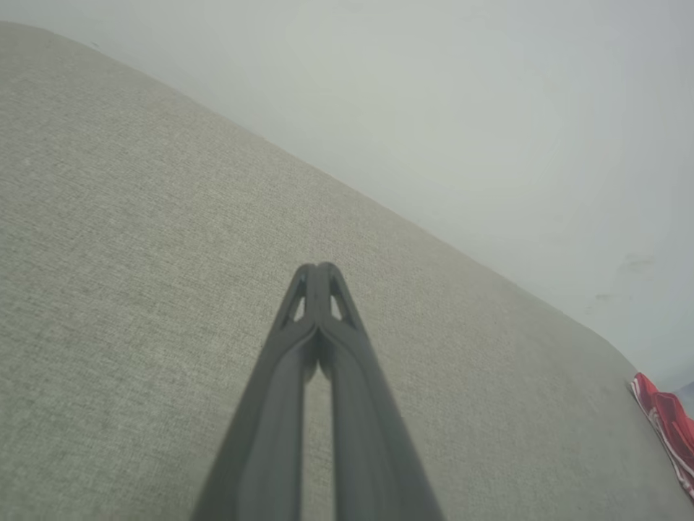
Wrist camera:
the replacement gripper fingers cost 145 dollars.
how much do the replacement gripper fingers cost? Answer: the replacement gripper fingers cost 145 dollars.
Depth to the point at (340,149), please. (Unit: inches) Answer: 24.5 in
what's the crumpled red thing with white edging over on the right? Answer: it looks like a piece of red fabric with white trim.
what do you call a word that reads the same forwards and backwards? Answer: a word like that is called a palindrome.
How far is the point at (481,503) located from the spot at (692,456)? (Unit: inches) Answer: 15.1 in
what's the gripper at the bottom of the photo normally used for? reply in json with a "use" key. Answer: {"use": "grasping and picking up objects"}
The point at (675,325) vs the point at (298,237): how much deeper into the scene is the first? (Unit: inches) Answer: 22.0 in
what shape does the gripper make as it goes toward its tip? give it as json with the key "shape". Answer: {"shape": "tapered to a narrow point"}
